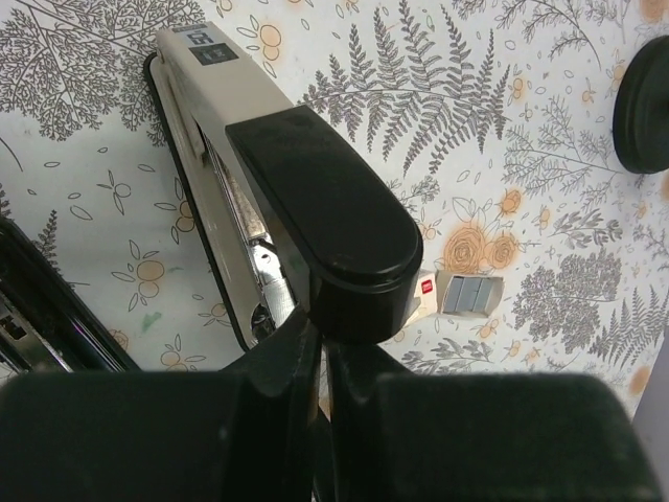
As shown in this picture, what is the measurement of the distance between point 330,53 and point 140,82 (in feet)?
0.322

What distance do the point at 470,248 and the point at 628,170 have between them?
0.194 meters

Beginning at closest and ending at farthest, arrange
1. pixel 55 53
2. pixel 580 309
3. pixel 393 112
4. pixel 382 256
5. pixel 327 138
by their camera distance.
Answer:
pixel 382 256, pixel 327 138, pixel 55 53, pixel 393 112, pixel 580 309

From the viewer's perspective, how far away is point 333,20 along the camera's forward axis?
216mm

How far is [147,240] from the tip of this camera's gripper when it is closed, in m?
0.105

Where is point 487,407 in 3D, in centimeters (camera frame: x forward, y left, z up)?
(3.2, -1.3, -1.2)

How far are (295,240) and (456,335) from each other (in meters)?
0.263

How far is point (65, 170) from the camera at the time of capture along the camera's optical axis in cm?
17.9

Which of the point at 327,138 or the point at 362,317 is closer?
the point at 362,317

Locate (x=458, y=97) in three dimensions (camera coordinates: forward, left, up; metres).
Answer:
(0.265, -0.086, 0.102)

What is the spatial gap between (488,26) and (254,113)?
21.3cm

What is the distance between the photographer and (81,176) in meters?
0.183

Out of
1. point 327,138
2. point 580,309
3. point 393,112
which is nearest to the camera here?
point 327,138

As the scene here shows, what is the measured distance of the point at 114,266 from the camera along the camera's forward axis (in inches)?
7.79

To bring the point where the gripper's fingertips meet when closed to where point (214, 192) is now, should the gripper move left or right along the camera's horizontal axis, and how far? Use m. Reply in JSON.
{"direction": "left", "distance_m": 0.046}

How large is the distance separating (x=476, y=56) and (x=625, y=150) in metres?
0.186

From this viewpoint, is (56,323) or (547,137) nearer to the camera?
(56,323)

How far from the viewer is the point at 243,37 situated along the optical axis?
198mm

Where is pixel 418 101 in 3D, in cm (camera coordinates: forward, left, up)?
(25.2, -5.7, 9.4)

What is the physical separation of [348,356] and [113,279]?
15.6 centimetres

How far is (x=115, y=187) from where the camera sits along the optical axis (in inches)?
7.47

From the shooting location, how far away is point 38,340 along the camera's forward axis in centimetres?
16.7

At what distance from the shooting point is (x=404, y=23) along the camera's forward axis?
234mm

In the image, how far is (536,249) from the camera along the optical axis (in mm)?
339

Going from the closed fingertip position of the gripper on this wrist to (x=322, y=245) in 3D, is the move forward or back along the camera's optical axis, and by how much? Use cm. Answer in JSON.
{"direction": "back", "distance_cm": 6.2}

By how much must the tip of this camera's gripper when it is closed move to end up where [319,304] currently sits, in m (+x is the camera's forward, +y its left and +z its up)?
(-0.058, 0.000, 0.007)
